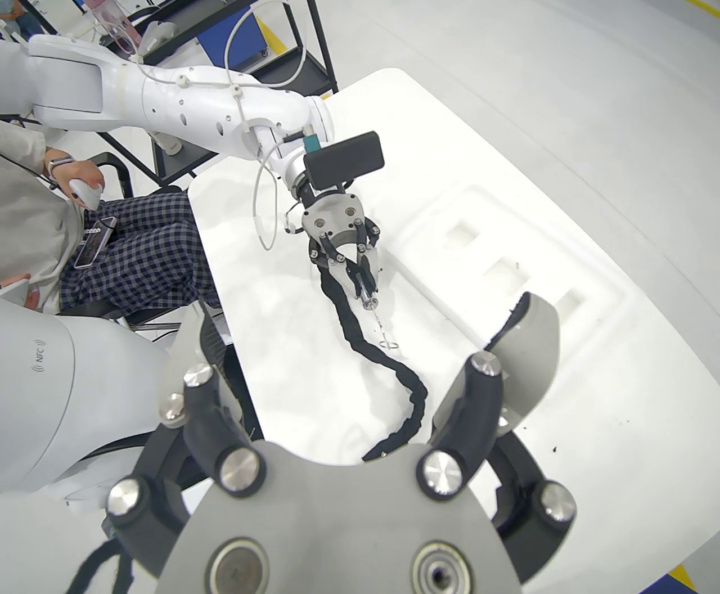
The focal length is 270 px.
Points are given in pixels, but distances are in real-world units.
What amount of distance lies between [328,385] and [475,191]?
409 mm

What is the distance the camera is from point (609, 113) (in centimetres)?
112.2

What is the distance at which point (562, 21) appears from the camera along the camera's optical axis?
138.1 centimetres

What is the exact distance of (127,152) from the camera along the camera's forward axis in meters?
0.859

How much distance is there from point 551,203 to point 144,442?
0.743m

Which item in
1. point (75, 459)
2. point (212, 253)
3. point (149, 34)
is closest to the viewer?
point (75, 459)

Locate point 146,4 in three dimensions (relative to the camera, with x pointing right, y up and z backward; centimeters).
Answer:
(-184.4, 251.6, -212.5)

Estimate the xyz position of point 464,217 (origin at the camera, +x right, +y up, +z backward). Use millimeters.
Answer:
(188, 110, -443)

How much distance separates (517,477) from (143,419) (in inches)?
18.61

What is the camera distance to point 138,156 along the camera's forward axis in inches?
69.36

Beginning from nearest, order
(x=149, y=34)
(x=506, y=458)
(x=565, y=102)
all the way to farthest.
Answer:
(x=506, y=458), (x=149, y=34), (x=565, y=102)

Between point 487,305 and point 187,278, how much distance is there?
0.698m

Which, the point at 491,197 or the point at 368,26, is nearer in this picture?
the point at 491,197

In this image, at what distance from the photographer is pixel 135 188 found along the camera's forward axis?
64.80 inches

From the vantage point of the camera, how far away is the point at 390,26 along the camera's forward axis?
1.701 meters

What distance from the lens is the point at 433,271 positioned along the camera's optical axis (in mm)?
417

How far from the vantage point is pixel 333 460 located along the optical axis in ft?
1.250

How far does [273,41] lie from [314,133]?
2.313 metres

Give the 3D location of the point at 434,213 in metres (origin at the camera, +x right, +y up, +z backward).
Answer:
(0.139, 0.120, -0.452)

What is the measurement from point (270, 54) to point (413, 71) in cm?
109.7

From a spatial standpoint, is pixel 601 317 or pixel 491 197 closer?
pixel 601 317

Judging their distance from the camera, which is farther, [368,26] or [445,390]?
[368,26]

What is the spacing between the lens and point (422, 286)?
0.419 meters
